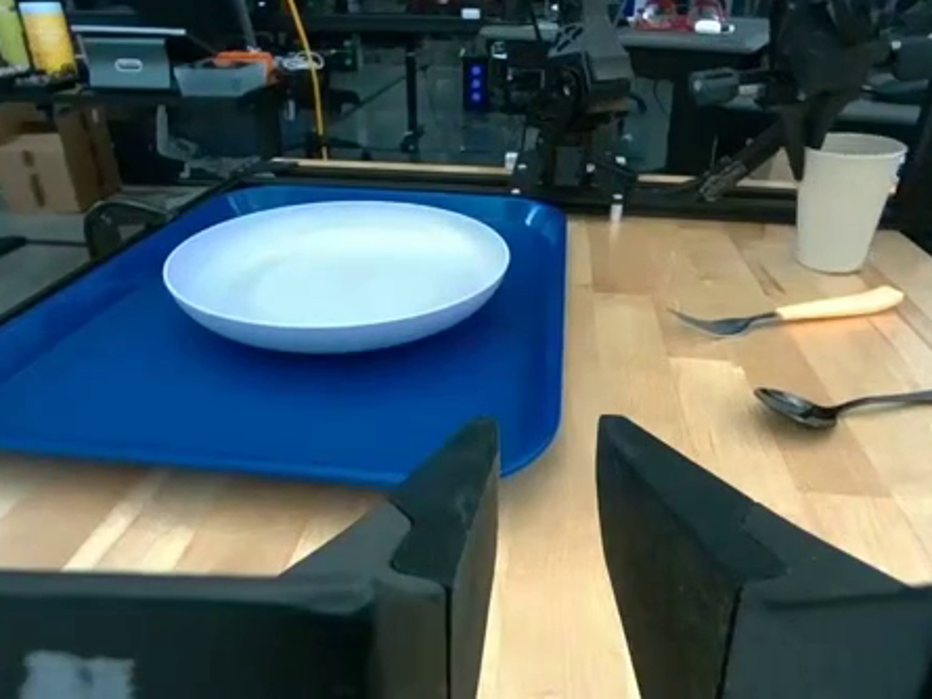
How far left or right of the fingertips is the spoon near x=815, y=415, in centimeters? 17.7 cm to the right
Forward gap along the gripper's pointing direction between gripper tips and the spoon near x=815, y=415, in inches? 9.7 in
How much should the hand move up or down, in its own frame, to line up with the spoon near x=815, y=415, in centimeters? 12.2 cm down
